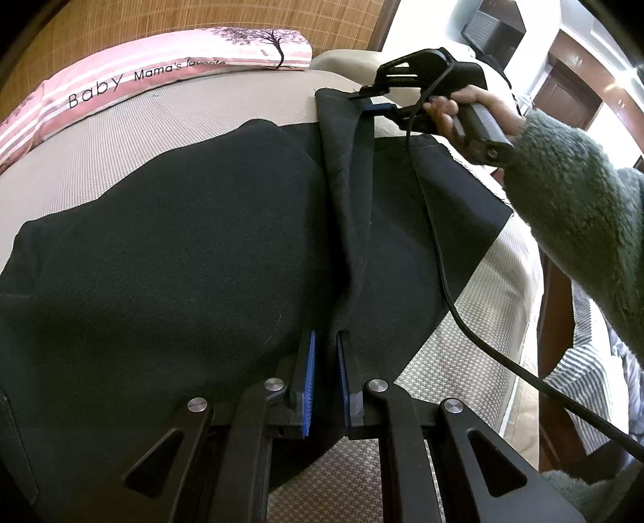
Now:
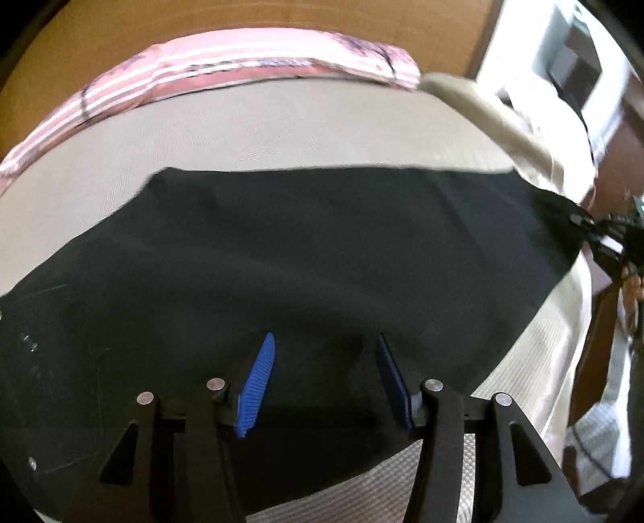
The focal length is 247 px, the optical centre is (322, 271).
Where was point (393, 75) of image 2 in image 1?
[281, 57]
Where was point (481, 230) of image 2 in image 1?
[377, 198]
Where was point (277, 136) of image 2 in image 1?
[138, 150]
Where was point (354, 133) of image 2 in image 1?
[222, 125]
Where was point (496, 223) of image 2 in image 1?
[398, 187]
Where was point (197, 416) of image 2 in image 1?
on the gripper
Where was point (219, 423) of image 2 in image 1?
on the gripper
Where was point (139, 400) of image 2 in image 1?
on the gripper
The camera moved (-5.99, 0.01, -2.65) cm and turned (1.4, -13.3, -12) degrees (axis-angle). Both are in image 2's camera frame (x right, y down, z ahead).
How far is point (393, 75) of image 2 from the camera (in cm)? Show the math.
Same point in image 1: (281, 57)
Lens distortion: too large to triangulate
Depth by eye ≈ 38.5 cm
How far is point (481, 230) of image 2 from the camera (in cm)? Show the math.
Same point in image 1: (377, 198)
Lens distortion: too large to triangulate
Depth by eye ≈ 21.5 cm
